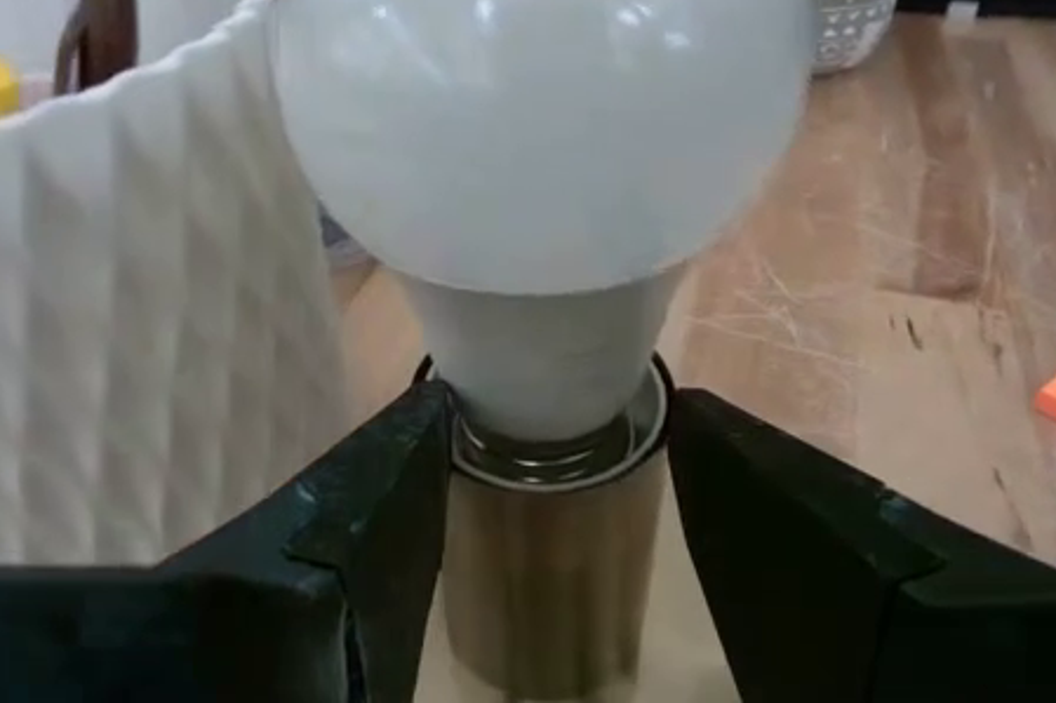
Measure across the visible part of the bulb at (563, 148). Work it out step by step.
Actual span ≈ 4.7 cm
Edges: (297, 148), (782, 148)
Span in pixels = 782 - 297 = 485 px
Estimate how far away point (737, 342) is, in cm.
23.3
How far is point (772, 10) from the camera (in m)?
0.07
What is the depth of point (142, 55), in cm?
16.8
